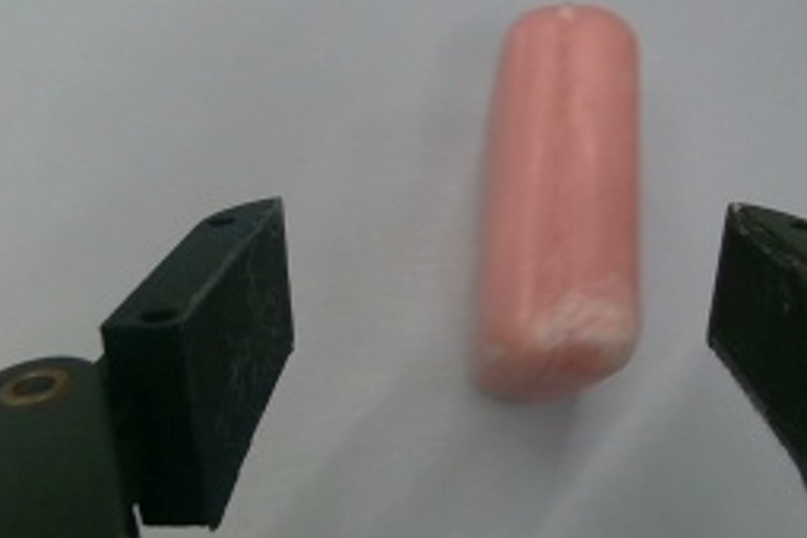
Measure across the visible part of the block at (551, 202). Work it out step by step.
Real size ≈ 3.0 cm
Endpoints: (482, 202), (637, 202)
Size in pixels = 637 − 482 = 155 px
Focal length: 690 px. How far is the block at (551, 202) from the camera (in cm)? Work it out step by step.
Distance from the camera = focal length × real size / size in pixels = 690 × 3.0 / 155 = 13.4 cm
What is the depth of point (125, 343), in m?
0.073
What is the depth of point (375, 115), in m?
0.191
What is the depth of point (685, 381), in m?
0.172
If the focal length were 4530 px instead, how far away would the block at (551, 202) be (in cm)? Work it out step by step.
Distance from the camera = focal length × real size / size in pixels = 4530 × 3.0 / 155 = 87.7 cm
